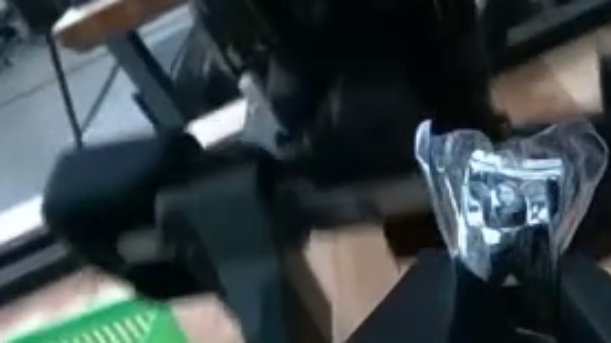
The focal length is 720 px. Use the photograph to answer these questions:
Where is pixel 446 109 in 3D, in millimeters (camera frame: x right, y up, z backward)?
(38, 17, -190)

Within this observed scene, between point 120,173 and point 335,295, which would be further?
point 335,295

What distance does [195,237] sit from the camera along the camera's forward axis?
0.193m

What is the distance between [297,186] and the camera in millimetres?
203

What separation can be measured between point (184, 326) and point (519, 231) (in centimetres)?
40.4

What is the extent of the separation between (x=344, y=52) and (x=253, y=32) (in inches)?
0.90

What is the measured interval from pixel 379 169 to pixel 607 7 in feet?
1.275

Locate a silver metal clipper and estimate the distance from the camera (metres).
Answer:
(501, 195), 0.097 metres

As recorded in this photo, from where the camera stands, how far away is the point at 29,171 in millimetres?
3620

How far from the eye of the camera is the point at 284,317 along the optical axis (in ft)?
0.568

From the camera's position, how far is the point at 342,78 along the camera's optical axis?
190 millimetres

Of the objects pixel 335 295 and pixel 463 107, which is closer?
pixel 463 107

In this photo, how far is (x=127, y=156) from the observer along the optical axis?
20.8cm

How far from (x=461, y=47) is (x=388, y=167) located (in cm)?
3.8

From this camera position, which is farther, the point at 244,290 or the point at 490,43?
the point at 490,43

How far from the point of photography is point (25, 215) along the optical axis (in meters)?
0.729

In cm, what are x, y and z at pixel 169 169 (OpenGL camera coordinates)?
(-3.5, 0.1, -20.1)

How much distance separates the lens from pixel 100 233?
0.212 m
